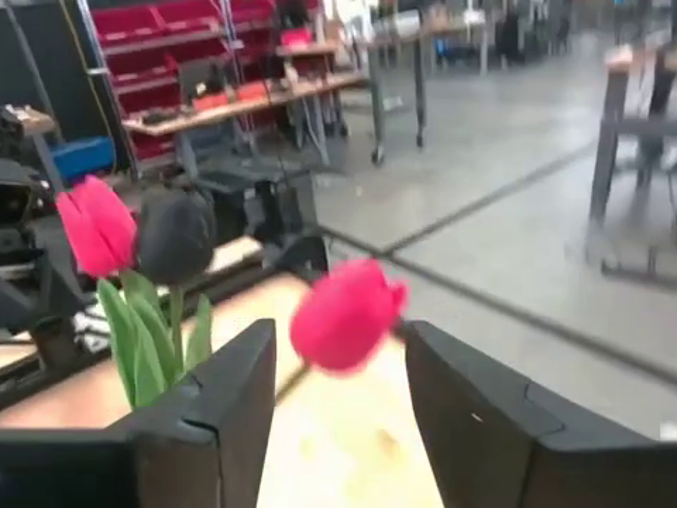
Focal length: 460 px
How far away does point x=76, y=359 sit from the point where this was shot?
23.8 in
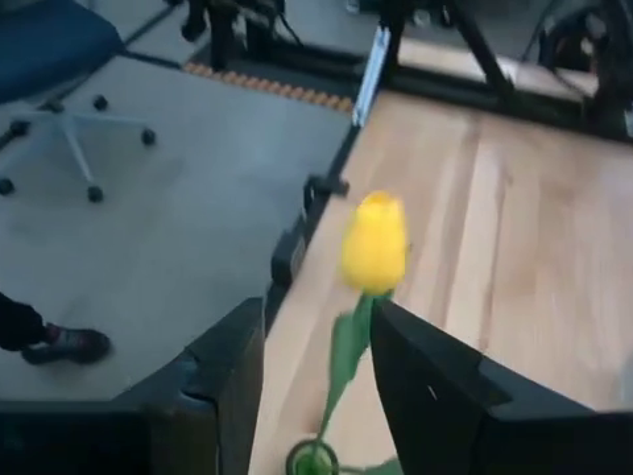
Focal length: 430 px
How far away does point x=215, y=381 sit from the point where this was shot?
2.4 in
